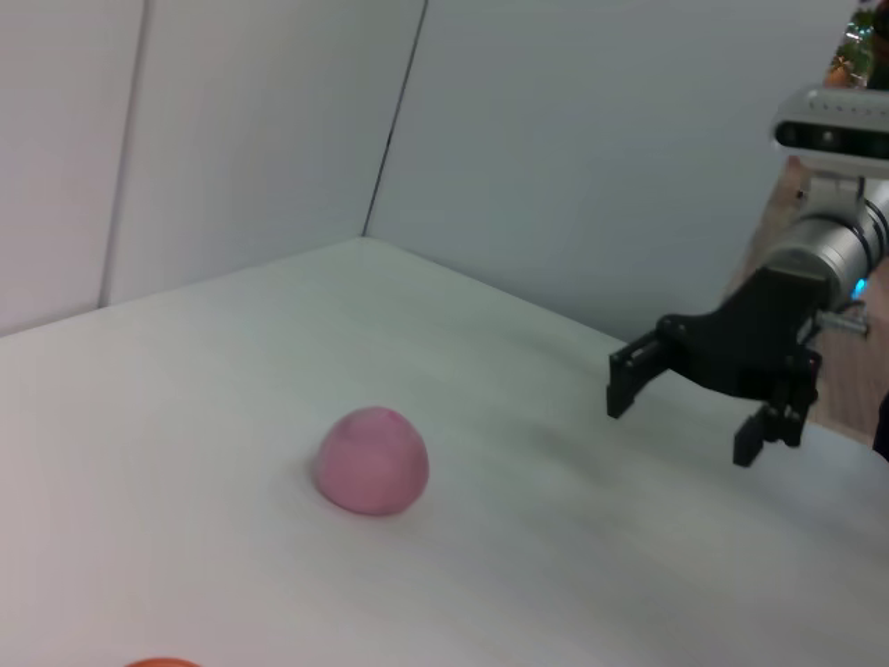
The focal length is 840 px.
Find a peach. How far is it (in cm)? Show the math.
Position in the image: (368, 460)
Endpoints: (327, 433), (420, 494)
Size in pixels = √((420 - 327)² + (494 - 433)²) = 111 px
Real size ≈ 6.2 cm
Depth = focal length · real size / size in pixels = 840 · 6.2 / 111 = 46.9 cm
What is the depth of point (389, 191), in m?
0.930
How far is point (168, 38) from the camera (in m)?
0.545
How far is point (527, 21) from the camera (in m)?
0.837
